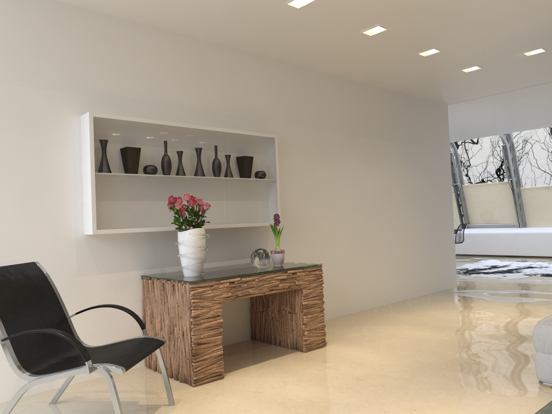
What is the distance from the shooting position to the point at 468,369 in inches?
140

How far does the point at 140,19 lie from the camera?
13.2 ft

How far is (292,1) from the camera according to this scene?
3.81m

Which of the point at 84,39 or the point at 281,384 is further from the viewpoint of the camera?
the point at 84,39

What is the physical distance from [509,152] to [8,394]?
38.1ft

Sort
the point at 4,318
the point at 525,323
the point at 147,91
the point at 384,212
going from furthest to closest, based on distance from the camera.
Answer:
1. the point at 384,212
2. the point at 525,323
3. the point at 147,91
4. the point at 4,318

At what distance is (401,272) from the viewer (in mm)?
6555

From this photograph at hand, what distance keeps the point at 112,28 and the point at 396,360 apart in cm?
355

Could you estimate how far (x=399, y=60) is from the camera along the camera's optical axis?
5370 mm

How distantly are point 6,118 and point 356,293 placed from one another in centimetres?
418

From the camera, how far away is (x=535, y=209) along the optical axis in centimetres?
1186

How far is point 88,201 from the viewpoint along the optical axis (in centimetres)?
361

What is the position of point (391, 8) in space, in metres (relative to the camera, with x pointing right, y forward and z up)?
(0.97, 4.02, 1.67)

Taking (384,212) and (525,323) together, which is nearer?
(525,323)

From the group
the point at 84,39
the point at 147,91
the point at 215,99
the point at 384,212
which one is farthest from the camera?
the point at 384,212

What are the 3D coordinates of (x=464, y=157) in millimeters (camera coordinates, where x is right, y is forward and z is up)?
(5062, 12809, 1322)

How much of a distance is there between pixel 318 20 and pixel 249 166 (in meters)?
1.46

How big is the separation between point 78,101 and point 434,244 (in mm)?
5401

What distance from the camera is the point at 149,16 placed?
13.1ft

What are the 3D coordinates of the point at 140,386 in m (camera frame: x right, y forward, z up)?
(-0.99, 3.48, -1.30)

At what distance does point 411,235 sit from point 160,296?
13.6 ft

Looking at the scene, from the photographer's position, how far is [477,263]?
1076cm

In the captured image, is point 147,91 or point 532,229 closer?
point 147,91
